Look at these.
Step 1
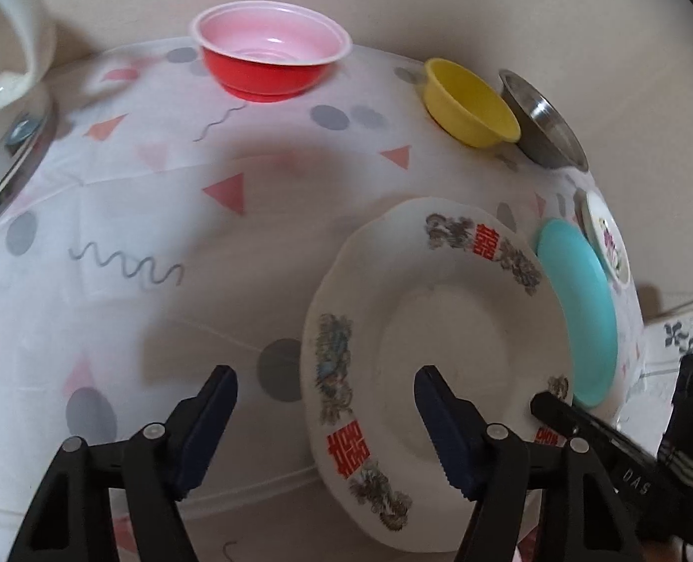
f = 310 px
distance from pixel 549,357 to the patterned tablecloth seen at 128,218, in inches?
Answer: around 11.7 inches
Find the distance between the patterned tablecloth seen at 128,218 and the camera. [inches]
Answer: around 5.4 inches
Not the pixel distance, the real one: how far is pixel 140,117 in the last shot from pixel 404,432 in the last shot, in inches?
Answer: around 10.7 inches
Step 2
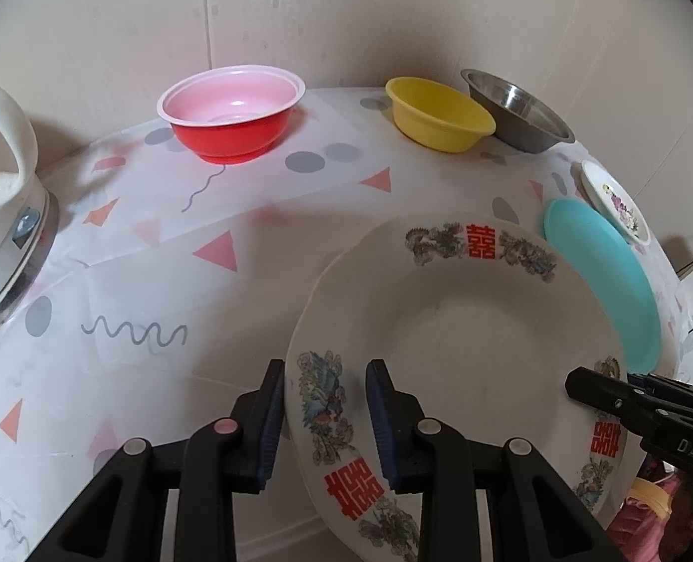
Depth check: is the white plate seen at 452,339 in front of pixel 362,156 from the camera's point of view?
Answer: yes
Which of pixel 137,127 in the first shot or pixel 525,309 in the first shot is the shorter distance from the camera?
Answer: pixel 137,127 in the first shot
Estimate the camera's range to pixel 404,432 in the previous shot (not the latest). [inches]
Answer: around 6.2 inches
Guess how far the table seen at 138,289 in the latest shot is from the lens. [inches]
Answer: around 6.0 inches
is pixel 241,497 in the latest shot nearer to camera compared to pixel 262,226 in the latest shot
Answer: yes
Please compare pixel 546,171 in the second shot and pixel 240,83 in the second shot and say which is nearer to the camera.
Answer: pixel 240,83 in the second shot
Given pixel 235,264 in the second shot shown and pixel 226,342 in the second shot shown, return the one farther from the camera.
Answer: pixel 235,264 in the second shot shown
